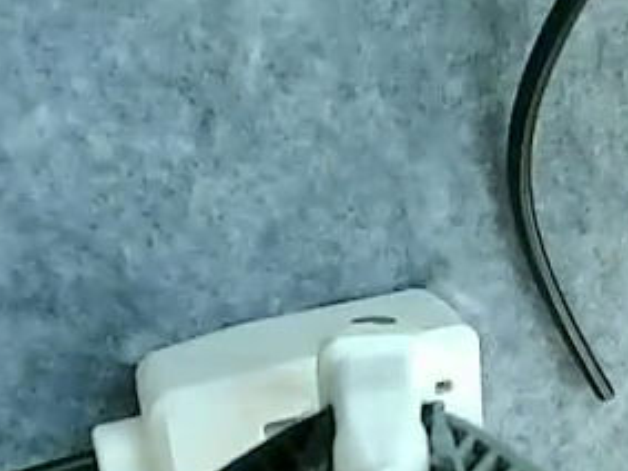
> How far from the surface at (418, 414) is the outlet socket at (216, 407), in mm? Say it as you would aloud.
thirty-two millimetres
> How far from the white two-prong plug at (380, 392) is the surface at (211, 105), in mm? Say it as you would aloud.
forty-nine millimetres
> How far from the surface at (314, 132) is the surface at (531, 36), in mm? Say it as you would aloud.
thirty-eight millimetres
> How far from the surface at (307, 434) is the surface at (1, 254), in mm? Say it as you would aloud.
fifty-one millimetres
> What depth does the camera see the outlet socket at (216, 407) at, in mm? Say it as you would aloud.
one hundred forty-one millimetres
> Where along the depth axis is the white two-prong plug at (380, 392), counting from the camera, in mm? Say it as you would aloud.
one hundred twenty-four millimetres
> the surface at (211, 105) or the surface at (418, 414) nearer to camera
the surface at (418, 414)
> Is the surface at (307, 434) further away from the camera than the surface at (531, 36)? Reply YES or NO.
NO
